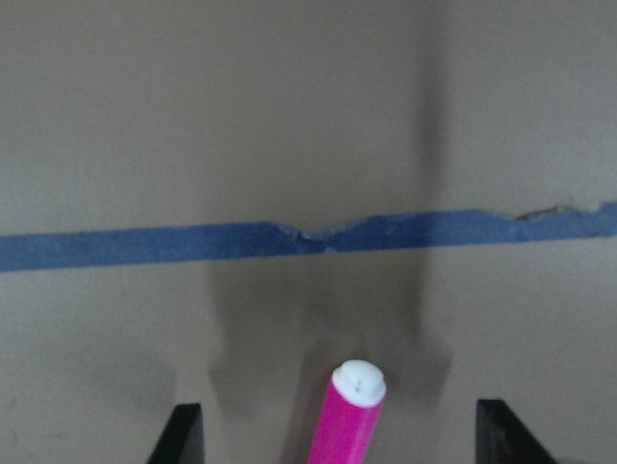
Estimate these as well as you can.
### What's the distance to the surface at (600, 152) from the camera position? Roughly is fine. Don't use digits.
Thirteen centimetres.

### How far is the surface at (176, 178) from the surface at (509, 32)? Roughly is fine. Don't use digits.
Nine centimetres.

### distance camera the surface at (298, 292)
Roughly is fine. Don't use digits.
Fourteen centimetres.

### Depth of the surface at (199, 272) from the viewer? Roughly is fine. Don't use digits.
Fourteen centimetres.

### Any idea how far the surface at (600, 152) is from the surface at (199, 272)? Roughly is fine. Don't use digits.
Eleven centimetres.

